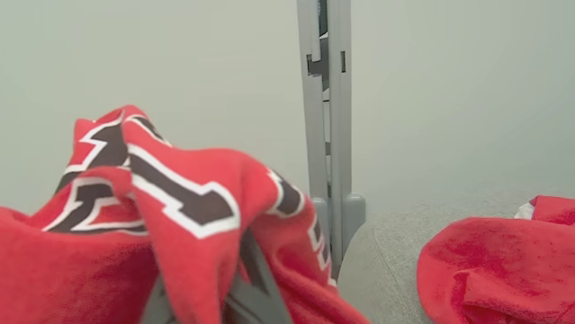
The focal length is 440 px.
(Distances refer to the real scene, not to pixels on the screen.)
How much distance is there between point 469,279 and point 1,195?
82.0 cm

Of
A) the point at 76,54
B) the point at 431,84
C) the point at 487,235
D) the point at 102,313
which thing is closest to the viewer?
the point at 102,313

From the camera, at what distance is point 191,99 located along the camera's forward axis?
0.77 meters

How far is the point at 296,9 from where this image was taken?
0.75 m

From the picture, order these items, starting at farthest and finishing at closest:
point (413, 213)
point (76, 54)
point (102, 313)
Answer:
point (76, 54) → point (413, 213) → point (102, 313)

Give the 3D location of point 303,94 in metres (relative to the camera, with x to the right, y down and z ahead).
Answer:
(0.025, -0.115, 0.794)

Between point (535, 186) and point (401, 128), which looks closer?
point (535, 186)

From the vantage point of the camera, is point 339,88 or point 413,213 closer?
point 413,213

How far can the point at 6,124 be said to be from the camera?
742 millimetres

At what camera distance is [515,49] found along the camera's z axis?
0.80 metres

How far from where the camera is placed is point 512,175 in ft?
2.86

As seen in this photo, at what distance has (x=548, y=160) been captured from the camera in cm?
87.2

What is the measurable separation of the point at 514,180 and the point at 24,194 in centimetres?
91.7

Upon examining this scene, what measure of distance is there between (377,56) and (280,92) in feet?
0.55

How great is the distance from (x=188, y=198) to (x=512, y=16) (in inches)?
32.29

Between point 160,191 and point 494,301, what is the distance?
29.8cm

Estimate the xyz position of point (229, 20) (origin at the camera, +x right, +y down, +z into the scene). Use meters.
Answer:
(-0.098, -0.234, 0.739)

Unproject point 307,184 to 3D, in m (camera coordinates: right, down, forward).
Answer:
(0.034, 0.042, 0.833)

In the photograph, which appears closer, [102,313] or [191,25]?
[102,313]

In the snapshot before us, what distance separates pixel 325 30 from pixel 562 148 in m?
0.47

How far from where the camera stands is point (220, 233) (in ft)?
0.27

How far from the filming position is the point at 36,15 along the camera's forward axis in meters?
0.69

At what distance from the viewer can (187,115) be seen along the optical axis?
0.78 metres
